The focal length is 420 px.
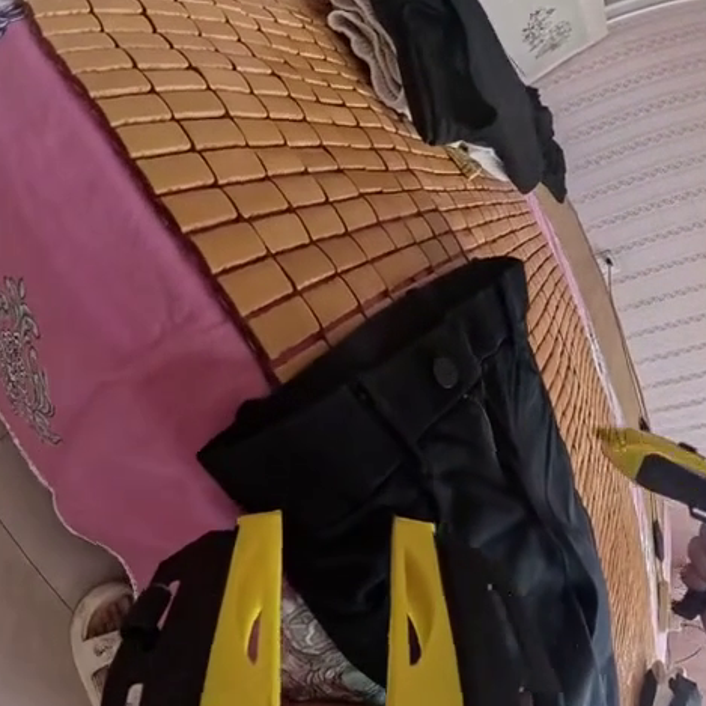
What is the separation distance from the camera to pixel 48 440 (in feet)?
0.925

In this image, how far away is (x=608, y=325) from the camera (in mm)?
1464

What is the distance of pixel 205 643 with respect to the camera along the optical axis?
6.4cm

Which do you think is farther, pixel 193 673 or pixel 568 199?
pixel 568 199

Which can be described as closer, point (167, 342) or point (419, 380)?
point (167, 342)

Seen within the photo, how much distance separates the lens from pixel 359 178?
34.5cm

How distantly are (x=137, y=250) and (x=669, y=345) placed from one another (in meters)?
2.327

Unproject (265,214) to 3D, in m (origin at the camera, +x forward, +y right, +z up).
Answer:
(0.246, -0.048, 0.082)

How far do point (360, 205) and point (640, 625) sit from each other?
47.09 inches

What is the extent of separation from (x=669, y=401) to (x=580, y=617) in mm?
2151

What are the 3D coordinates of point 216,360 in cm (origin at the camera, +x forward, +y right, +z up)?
(19.8, -6.4, -0.1)

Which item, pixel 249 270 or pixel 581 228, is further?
pixel 581 228

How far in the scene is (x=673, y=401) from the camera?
1.877 metres

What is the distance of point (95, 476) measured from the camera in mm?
251

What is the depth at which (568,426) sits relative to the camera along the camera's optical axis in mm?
584

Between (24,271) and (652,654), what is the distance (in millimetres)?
1685

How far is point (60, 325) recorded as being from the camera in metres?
0.195

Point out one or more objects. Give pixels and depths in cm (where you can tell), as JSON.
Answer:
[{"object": "black pants", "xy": [458, 455], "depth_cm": 24.7}, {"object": "woven mat", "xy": [217, 139]}]
